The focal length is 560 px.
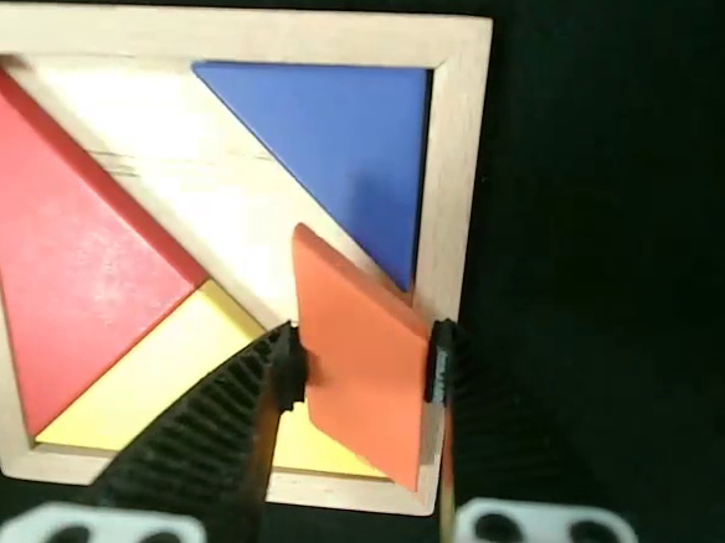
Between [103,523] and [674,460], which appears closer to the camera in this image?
[103,523]

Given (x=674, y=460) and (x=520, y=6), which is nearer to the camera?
(x=520, y=6)

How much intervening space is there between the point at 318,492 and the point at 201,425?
73 mm

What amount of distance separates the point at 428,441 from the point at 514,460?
0.063 meters

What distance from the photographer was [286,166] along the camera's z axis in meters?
0.126

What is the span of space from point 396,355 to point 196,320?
5.4 cm

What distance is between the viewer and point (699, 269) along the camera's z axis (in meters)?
0.130

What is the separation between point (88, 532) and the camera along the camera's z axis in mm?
74

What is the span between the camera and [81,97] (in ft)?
0.415

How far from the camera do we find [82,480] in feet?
0.525

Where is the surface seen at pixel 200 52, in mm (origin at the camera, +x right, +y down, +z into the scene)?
(-34, -46, 118)

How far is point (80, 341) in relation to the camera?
14.4 cm

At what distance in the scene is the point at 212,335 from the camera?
142 mm

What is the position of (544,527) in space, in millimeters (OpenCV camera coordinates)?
(24, 35, 77)

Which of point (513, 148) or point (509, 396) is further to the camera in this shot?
point (513, 148)

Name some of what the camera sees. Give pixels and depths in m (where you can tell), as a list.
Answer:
- flat orange wooden parallelogram [363,375]: 0.124 m
- square wooden tray [461,164]: 0.122 m
- smooth yellow triangle [170,388]
- red triangle [70,264]: 0.137 m

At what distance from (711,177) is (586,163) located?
2.7cm

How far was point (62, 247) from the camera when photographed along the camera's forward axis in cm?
13.5
